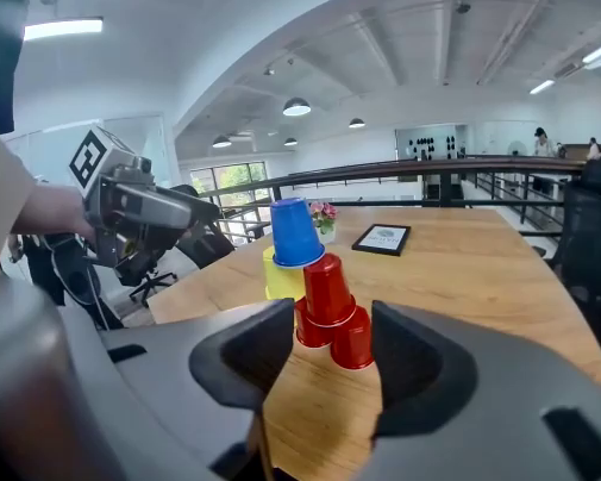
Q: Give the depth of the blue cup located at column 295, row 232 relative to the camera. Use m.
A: ~0.2 m.
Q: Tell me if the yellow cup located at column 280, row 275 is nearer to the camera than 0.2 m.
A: Nope.
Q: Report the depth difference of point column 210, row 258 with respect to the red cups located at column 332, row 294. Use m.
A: ~1.0 m.
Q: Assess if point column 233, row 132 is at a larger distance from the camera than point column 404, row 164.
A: Yep.
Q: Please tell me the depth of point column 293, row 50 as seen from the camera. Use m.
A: ~2.2 m.
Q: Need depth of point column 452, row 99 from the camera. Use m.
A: ~2.9 m.
